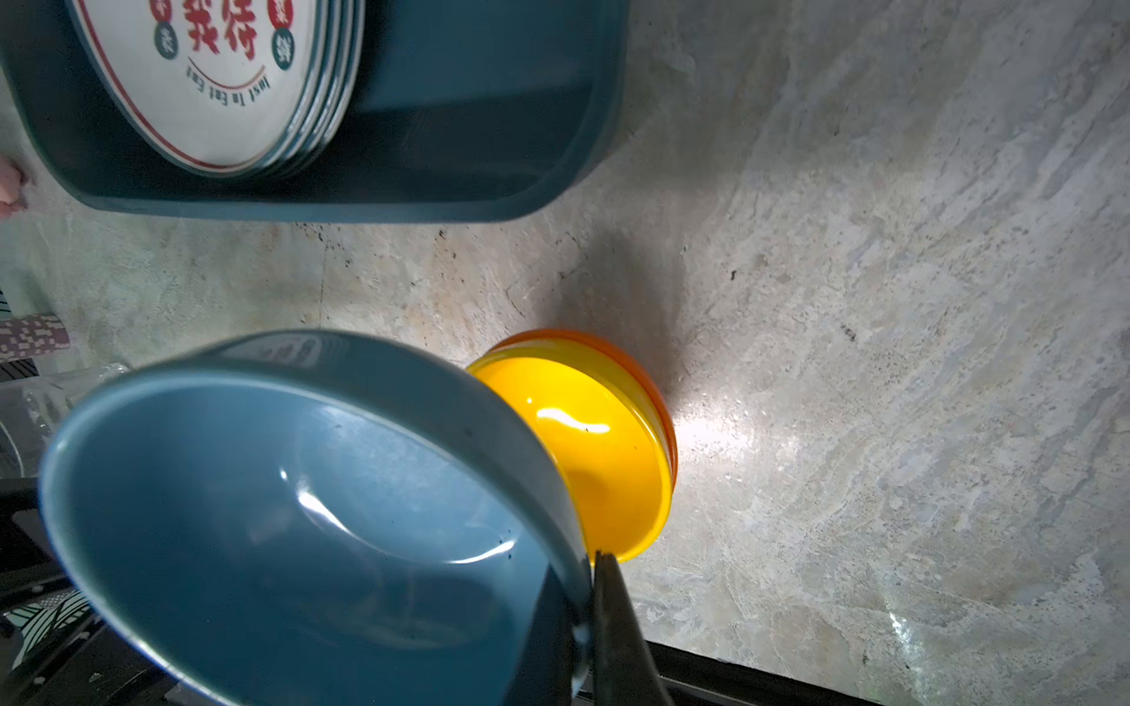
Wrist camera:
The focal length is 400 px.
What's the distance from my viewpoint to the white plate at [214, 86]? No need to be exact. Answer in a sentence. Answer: It's about 23 centimeters away.
